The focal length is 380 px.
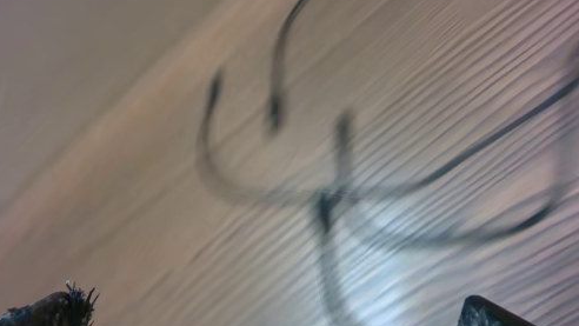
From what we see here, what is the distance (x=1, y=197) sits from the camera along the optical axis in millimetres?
520

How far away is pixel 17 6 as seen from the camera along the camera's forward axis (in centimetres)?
36.2

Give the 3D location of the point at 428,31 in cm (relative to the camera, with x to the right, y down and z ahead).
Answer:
(12.5, -11.8, 35.1)

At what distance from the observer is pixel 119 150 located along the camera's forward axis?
1.549ft

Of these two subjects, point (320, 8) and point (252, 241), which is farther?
point (320, 8)

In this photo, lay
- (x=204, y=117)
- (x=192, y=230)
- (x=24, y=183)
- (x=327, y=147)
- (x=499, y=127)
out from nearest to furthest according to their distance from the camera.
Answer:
(x=499, y=127), (x=327, y=147), (x=192, y=230), (x=204, y=117), (x=24, y=183)

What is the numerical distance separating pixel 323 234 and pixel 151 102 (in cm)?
28.2

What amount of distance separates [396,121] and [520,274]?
15.0 cm

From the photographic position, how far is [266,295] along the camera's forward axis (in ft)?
1.105

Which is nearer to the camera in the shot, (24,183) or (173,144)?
(173,144)

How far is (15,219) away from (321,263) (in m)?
0.458

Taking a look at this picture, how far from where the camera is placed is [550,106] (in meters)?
0.292

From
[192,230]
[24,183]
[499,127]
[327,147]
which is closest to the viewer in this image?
[499,127]

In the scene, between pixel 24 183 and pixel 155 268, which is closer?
pixel 155 268

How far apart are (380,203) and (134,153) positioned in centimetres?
30.2

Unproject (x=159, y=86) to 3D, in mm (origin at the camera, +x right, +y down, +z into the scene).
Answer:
(-164, -96, 476)

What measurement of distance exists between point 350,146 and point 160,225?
0.221 meters

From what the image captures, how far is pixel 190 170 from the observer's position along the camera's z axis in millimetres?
416

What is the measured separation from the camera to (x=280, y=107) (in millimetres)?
392

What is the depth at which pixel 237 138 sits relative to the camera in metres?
0.402

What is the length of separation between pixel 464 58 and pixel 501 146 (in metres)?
0.084

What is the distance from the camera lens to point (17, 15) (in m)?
0.369

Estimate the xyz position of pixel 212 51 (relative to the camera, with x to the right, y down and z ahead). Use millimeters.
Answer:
(-92, -133, 455)
